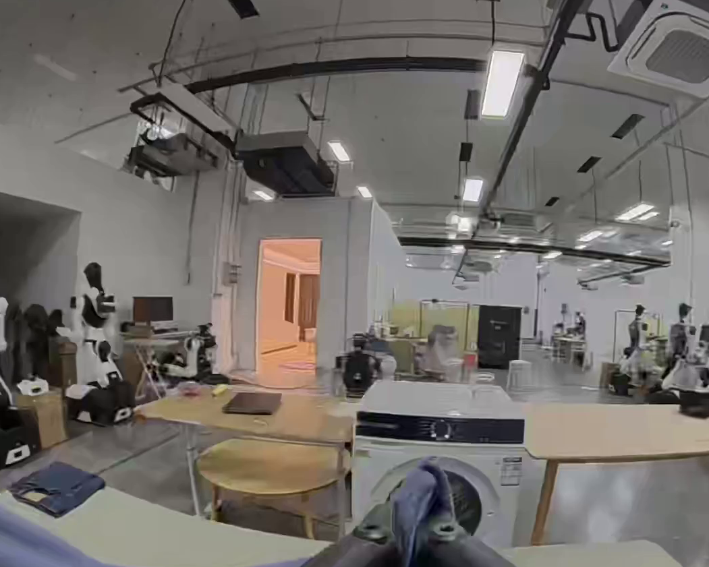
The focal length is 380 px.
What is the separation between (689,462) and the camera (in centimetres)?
220.0

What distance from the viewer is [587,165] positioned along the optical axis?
780.9cm

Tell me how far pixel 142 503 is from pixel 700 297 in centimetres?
681.0

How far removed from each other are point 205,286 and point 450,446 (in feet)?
18.25

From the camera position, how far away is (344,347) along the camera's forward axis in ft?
20.41

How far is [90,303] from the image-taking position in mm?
3197

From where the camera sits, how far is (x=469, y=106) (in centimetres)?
655.8

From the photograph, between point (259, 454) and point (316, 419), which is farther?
point (259, 454)

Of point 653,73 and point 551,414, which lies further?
point 653,73

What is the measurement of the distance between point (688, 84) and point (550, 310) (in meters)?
5.71

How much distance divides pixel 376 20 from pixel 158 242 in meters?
4.34

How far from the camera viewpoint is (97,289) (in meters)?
3.31

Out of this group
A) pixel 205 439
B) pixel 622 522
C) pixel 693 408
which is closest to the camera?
pixel 693 408

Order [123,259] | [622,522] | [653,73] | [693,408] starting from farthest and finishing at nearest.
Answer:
1. [123,259]
2. [653,73]
3. [622,522]
4. [693,408]

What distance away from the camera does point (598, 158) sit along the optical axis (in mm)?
7312

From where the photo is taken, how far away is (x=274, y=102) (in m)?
6.63

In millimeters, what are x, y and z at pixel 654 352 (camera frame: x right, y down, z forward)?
(4732, 942, 4734)

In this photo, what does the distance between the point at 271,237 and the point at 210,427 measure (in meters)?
5.46

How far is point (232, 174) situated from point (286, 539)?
20.585 feet

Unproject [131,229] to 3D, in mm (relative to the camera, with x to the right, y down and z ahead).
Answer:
(-3259, -874, 5050)

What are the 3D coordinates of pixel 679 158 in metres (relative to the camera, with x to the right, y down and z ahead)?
(5.224, -2.360, 4.629)

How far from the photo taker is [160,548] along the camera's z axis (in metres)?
0.73

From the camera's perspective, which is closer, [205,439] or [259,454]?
[259,454]
